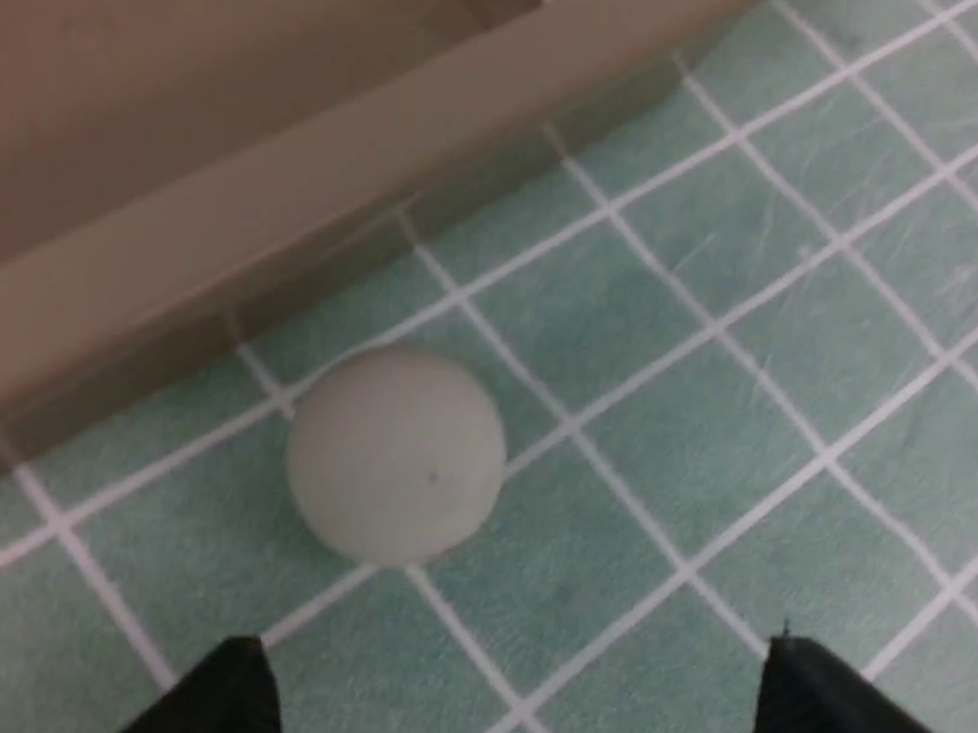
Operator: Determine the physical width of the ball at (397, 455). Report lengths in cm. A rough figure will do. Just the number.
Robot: 4
